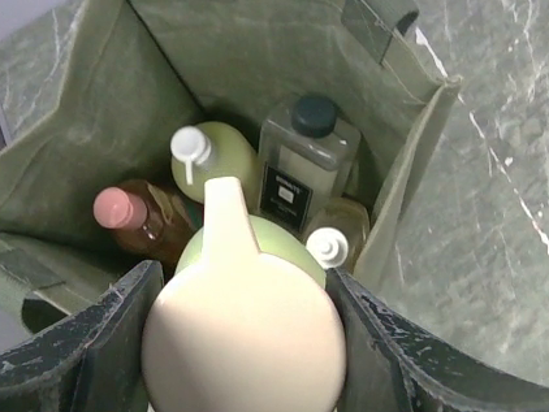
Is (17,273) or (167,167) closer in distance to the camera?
(17,273)

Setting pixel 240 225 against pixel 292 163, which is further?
pixel 292 163

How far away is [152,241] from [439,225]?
29.3 cm

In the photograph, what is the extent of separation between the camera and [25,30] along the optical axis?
67.5 centimetres

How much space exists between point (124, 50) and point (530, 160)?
407mm

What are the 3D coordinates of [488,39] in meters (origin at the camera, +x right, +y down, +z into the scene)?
(0.228, -0.178, 0.552)

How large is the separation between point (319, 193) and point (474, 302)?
0.697 ft

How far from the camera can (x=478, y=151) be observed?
536 millimetres

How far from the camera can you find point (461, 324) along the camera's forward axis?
51.2 cm

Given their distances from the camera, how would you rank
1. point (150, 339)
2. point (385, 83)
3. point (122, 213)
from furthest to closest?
point (122, 213) > point (385, 83) > point (150, 339)

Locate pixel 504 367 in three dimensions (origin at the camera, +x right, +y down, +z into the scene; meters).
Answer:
(0.221, 0.155, 0.498)

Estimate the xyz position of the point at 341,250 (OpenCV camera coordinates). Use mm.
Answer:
(47, 31, 362)

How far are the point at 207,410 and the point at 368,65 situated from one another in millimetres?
255

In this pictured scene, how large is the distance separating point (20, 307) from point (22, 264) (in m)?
0.04

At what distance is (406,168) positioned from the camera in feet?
0.84

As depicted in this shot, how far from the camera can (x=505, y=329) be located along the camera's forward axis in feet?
1.65

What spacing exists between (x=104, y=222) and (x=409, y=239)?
1.016ft

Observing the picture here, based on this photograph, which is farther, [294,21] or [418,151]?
[294,21]

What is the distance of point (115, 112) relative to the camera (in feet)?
1.21

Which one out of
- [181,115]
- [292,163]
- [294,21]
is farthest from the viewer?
[181,115]

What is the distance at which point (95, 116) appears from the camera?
35.0cm

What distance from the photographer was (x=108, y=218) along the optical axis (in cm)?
37.9

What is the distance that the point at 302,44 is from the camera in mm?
359
